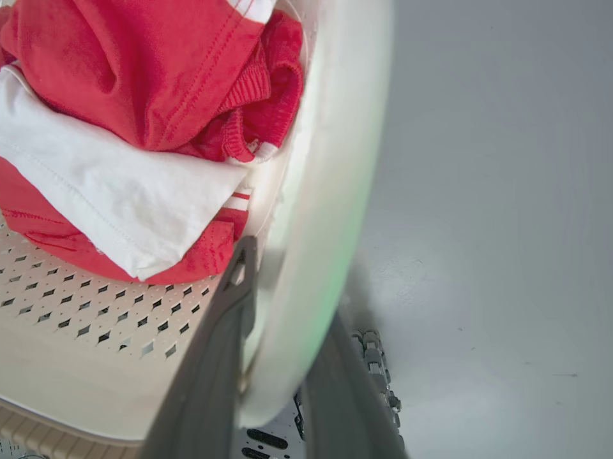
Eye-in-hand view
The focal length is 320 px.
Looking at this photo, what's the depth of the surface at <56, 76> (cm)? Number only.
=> 13.6
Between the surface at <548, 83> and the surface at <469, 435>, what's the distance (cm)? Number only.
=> 51.8
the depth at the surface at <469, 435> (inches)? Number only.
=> 20.6
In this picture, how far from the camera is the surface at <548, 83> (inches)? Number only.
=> 15.5
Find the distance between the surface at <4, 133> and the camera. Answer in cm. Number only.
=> 14.0
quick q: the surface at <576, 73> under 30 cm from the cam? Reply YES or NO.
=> NO
